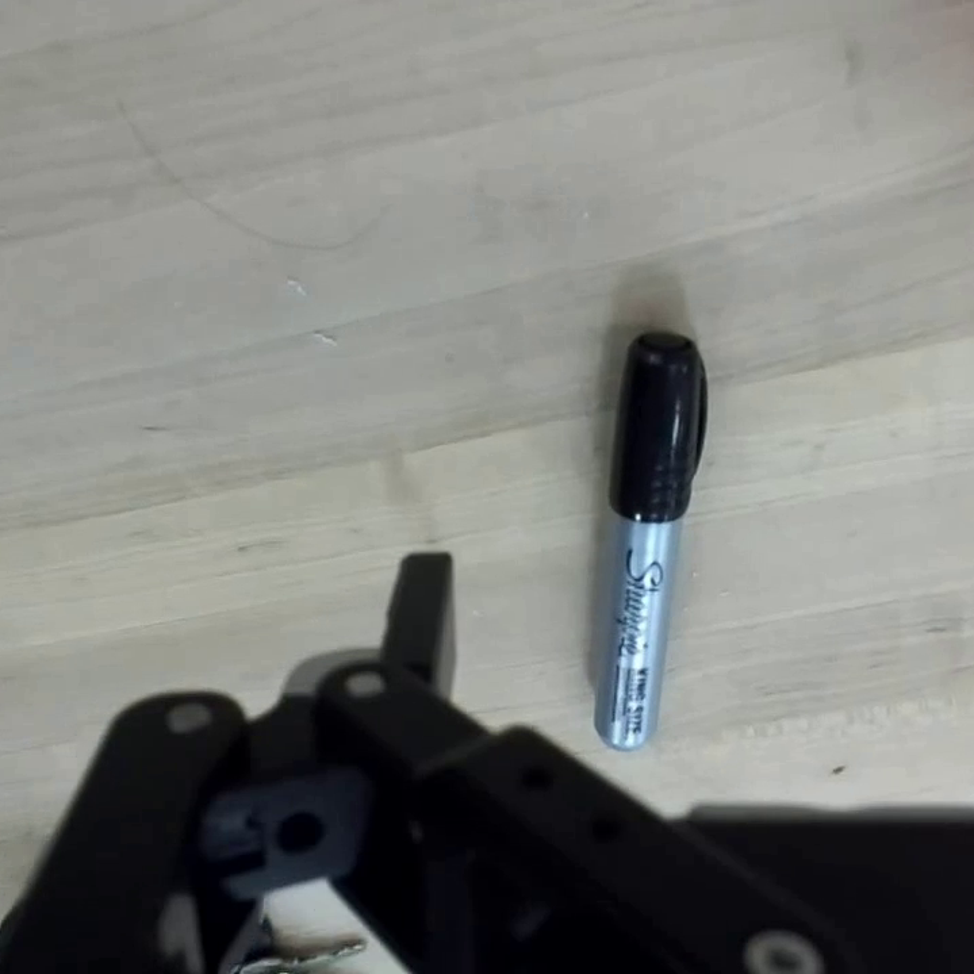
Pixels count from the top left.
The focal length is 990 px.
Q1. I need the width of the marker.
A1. 0.022 meters

